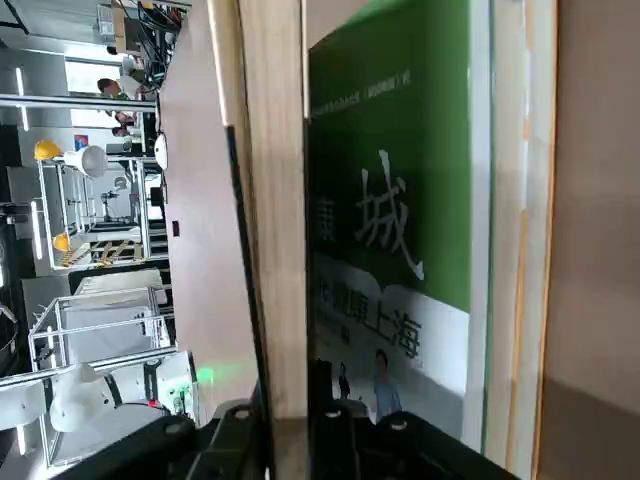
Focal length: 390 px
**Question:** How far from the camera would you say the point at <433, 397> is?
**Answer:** The picture puts the point at <433, 397> at a depth of 14.4 centimeters.

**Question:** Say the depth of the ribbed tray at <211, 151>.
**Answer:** I don't see any ribbed tray in this image.

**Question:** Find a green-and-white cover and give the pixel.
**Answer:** <399, 201>

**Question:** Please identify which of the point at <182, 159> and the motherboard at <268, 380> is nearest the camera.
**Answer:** I can't see the motherboard here.

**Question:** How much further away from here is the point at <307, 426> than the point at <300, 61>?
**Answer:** The point at <307, 426> is more remote from the camera than the point at <300, 61> by 2.6 centimeters.

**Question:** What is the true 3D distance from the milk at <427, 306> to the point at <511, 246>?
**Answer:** I can't tell, because I don't see any milk.

